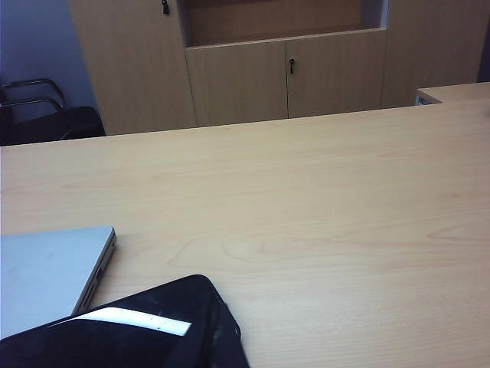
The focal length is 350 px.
(1) How far left/right must the TCP travel to sit in line with the laptop (inches)? Roughly is fine.
Solution: left 7 inches
(2) How far left/right must the TCP travel to sit in line with the black phone (inches)? Roughly is fine.
Solution: left 2 inches
(3) What is the remaining forward travel for the fingers to reach the laptop (inches)? Roughly is fine.
Solution: approximately 7 inches
(4) tcp to the black phone along the approach axis, how far
Give it in inches. Roughly is fine.
Solution: approximately 4 inches
